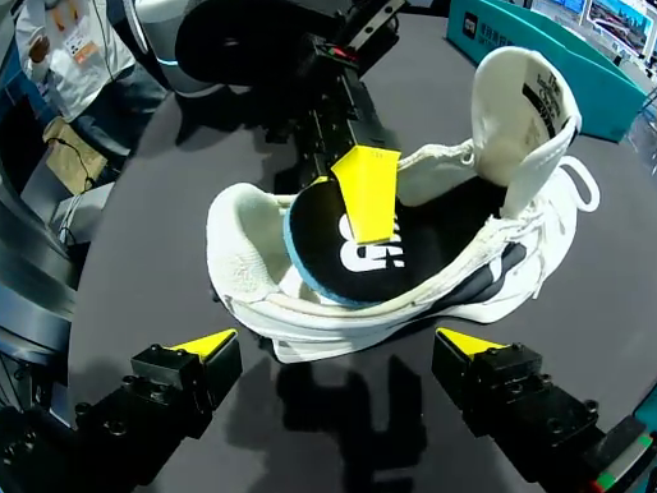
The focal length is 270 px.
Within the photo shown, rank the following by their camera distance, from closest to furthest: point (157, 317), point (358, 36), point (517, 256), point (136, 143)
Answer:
point (358, 36)
point (517, 256)
point (157, 317)
point (136, 143)

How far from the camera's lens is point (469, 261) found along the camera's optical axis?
0.318ft

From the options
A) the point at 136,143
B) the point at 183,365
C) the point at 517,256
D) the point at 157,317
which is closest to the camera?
the point at 183,365

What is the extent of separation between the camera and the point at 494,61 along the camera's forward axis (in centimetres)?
8.1

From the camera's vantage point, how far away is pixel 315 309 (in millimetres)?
111

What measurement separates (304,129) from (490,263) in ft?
0.408

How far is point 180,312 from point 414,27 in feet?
2.508

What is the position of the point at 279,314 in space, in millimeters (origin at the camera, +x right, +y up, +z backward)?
(-20, -28, -109)

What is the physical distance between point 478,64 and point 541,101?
456 millimetres

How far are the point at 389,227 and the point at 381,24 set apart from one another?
9.9 centimetres

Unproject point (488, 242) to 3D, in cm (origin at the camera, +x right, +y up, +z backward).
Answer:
(6.3, 0.1, -9.4)

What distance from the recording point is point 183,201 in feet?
0.856

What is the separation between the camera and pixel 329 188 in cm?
11.3

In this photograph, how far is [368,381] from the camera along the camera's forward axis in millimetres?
169

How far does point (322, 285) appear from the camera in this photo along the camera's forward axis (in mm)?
104

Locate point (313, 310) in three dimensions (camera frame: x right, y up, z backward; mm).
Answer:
(-6, -27, -110)

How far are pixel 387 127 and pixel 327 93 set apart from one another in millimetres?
195

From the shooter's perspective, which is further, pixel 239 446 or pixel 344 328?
pixel 239 446

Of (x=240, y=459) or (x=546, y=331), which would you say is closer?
(x=240, y=459)

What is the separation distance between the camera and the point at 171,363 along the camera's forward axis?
6.6 centimetres

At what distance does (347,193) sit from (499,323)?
164 mm

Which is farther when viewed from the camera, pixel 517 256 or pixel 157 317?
pixel 157 317

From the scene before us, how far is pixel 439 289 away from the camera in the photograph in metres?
0.100
